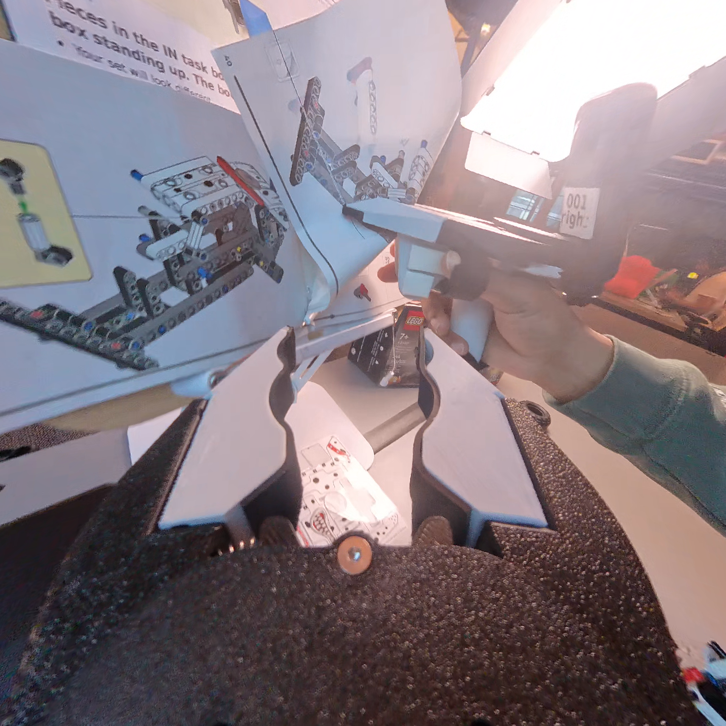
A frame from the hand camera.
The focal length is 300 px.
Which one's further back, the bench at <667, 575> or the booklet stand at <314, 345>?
bench
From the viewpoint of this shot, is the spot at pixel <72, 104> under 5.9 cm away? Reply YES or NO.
NO.
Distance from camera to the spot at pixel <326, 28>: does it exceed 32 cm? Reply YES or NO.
NO.
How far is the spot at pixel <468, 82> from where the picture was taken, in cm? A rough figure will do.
41
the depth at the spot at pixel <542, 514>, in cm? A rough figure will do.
6
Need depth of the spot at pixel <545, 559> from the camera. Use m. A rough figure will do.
0.06
